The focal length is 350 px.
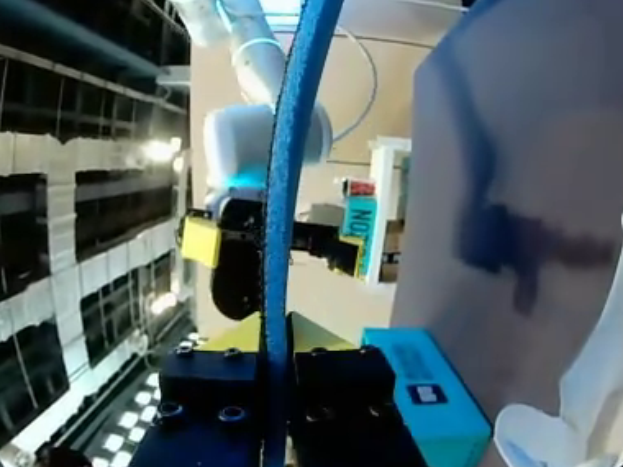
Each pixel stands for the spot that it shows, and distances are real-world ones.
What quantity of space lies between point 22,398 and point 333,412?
6418 millimetres

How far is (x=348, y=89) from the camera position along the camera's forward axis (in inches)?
78.34

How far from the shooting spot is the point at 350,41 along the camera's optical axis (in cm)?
189.0

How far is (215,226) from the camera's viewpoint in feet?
0.62

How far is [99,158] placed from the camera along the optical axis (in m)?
5.24

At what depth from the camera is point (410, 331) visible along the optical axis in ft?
2.29

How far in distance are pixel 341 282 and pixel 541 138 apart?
2.22 meters

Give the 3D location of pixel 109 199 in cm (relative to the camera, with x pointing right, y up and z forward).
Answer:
(-381.1, 55.1, 574.1)

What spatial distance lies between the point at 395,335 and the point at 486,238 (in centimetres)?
29.0

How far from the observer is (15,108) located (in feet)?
11.00

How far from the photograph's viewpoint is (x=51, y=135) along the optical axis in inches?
162.81

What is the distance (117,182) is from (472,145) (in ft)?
21.76

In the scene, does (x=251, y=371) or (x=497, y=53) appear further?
(x=497, y=53)

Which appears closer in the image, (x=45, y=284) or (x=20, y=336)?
(x=20, y=336)

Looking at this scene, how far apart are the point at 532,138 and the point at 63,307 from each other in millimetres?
6418

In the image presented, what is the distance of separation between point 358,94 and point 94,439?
23.939 ft

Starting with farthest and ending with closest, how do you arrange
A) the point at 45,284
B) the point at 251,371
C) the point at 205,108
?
1. the point at 45,284
2. the point at 205,108
3. the point at 251,371

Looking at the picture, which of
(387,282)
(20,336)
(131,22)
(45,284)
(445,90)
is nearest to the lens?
(445,90)

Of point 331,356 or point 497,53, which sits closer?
point 331,356

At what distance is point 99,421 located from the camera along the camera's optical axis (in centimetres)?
533.0

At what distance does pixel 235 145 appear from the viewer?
42.8 centimetres

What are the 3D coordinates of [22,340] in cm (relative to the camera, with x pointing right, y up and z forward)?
(-436.3, -189.4, 381.6)

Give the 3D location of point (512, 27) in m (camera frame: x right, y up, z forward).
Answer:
(0.298, 0.276, 0.369)
